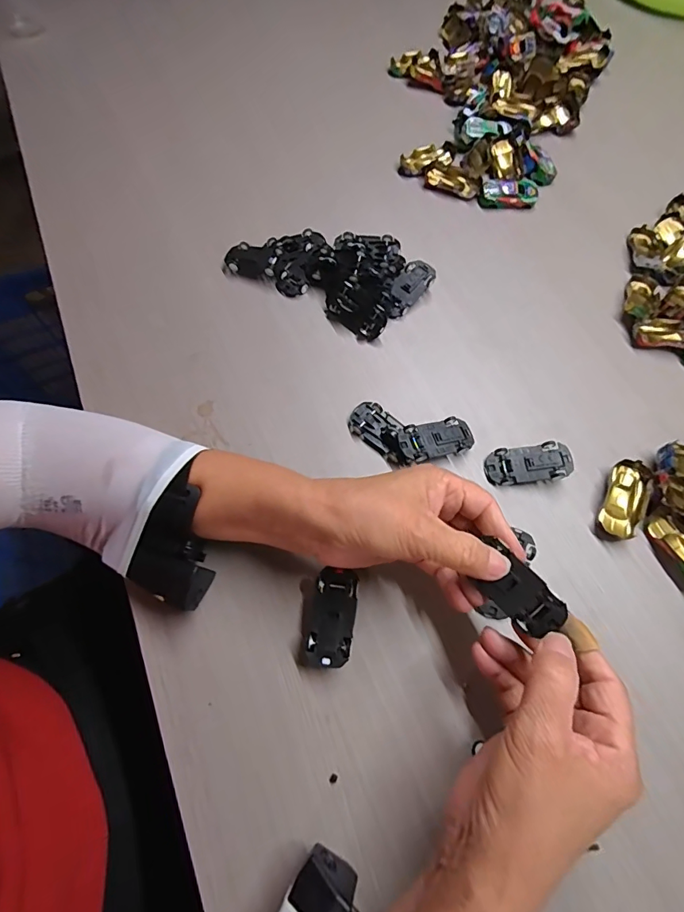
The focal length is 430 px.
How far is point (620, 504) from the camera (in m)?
0.34
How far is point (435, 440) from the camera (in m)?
0.35
